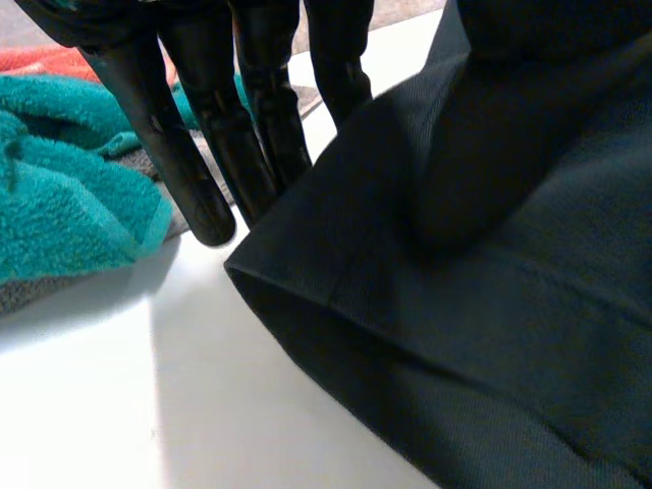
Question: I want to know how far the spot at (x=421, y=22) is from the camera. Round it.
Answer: Roughly 60 centimeters.

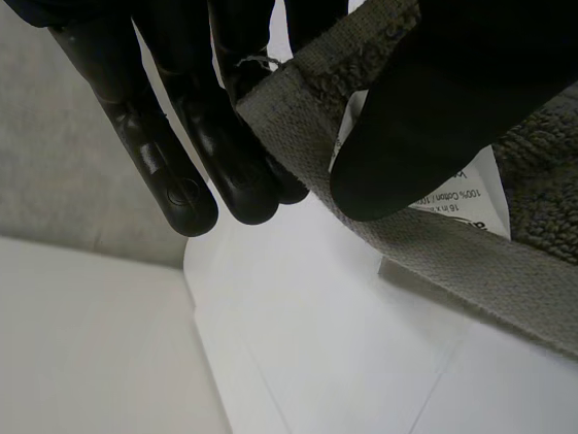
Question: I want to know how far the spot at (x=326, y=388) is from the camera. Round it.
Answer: Roughly 27 centimeters.

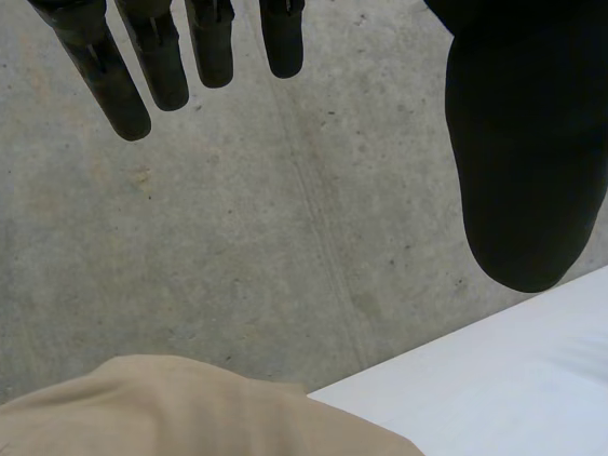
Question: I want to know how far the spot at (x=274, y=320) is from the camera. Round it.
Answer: Roughly 68 centimeters.

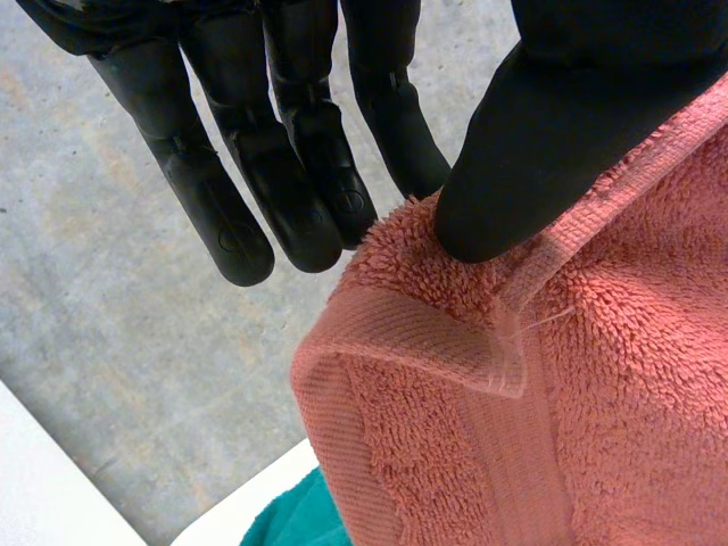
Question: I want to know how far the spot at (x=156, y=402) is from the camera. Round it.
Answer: Roughly 59 centimeters.

